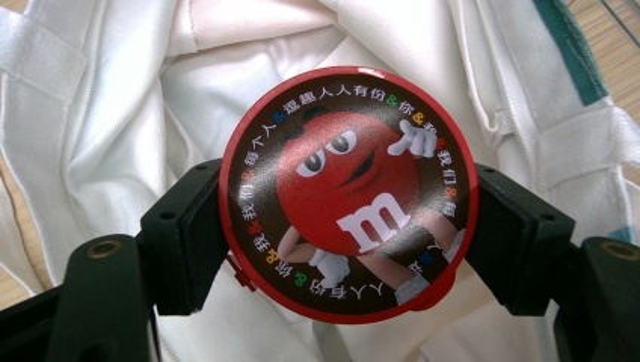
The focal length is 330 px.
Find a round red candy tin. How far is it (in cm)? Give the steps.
Pixel: (347, 199)
Endpoints: (348, 67), (348, 323)
Size in the image = 323 - 67 = 256 px
Real size ~ 5.8 cm
Depth = focal length * real size / size in the image = 330 * 5.8 / 256 = 7.5 cm
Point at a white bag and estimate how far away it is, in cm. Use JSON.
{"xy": [136, 79], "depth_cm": 16.7}
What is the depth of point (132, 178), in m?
0.17
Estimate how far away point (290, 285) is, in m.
0.07
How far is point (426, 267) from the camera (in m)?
0.07
